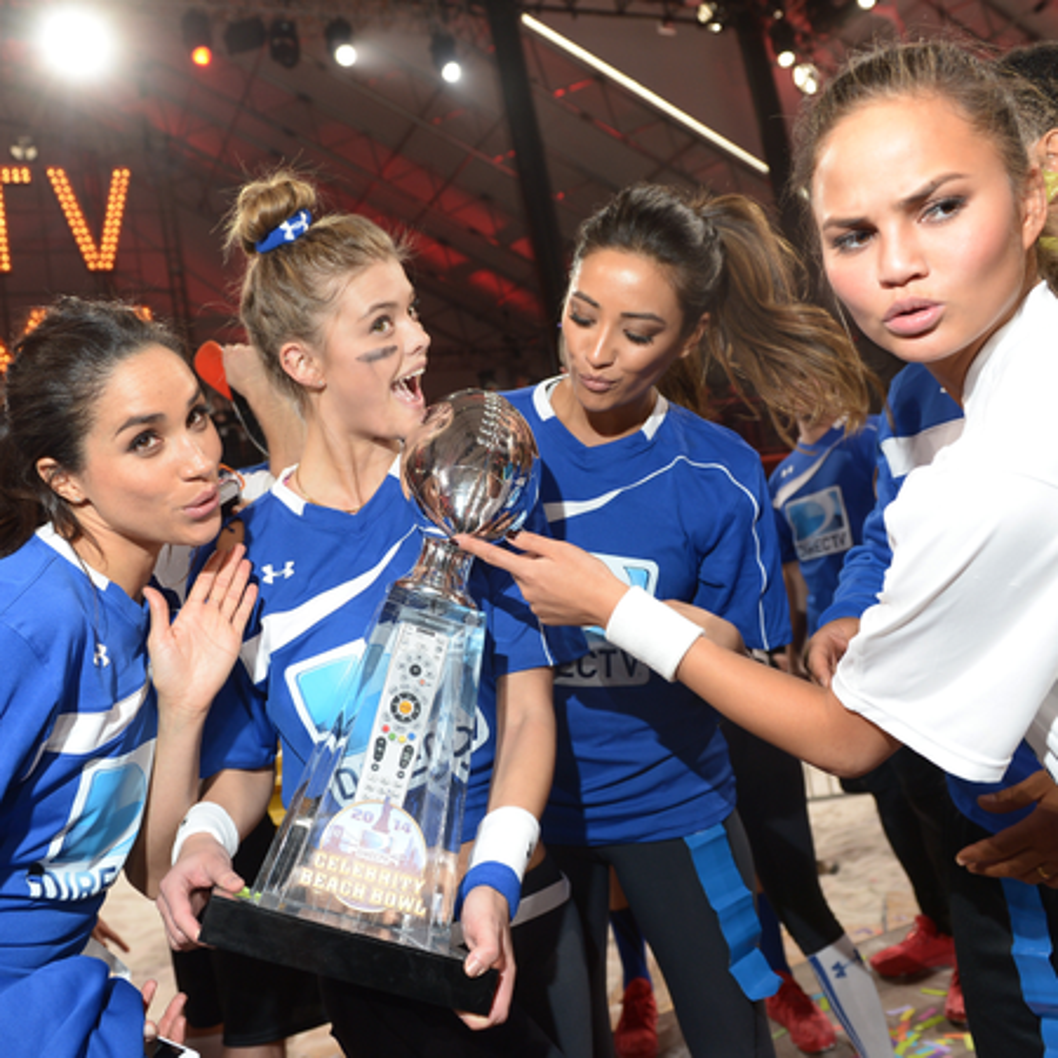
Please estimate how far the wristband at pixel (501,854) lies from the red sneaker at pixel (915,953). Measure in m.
about 1.757 m
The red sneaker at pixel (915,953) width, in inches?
about 3.4 in
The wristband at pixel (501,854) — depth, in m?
about 1.599 m
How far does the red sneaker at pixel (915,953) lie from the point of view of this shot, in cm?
about 305.2 cm
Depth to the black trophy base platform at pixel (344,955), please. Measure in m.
about 1.446 m
